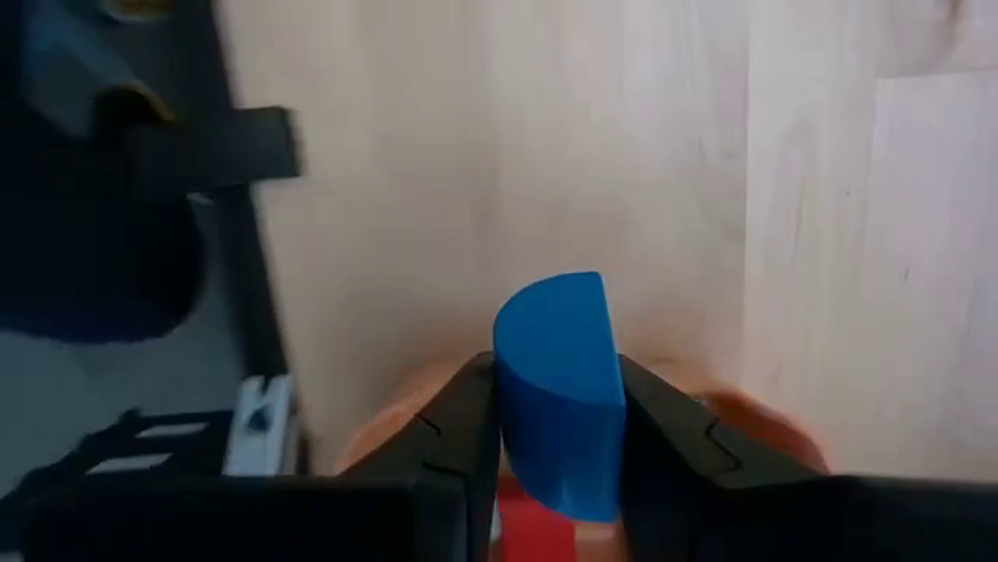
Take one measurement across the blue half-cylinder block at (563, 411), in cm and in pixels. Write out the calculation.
Actual span ≈ 4.5 cm
Opposite edges: (546, 277), (578, 519)
Apparent span = √((578 − 546)² + (519 − 277)²) = 244 px
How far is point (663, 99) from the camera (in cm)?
18.6
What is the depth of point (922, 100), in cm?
18.7
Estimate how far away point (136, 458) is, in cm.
21.8
